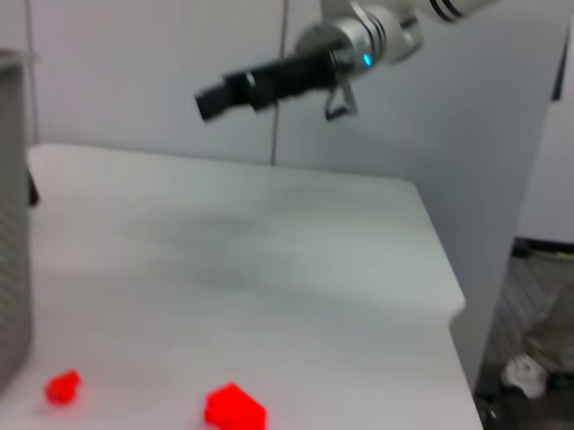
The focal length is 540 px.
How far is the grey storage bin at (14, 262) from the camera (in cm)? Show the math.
True size: about 18.6 cm
Edge pixels: (15, 52), (15, 372)
Size in the image = 372 - 52 = 320 px
Distance from the camera = focal length * true size / size in the image = 540 * 18.6 / 320 = 31.4 cm
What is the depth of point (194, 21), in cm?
81.1
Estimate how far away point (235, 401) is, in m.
0.313
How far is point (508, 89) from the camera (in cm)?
80.6
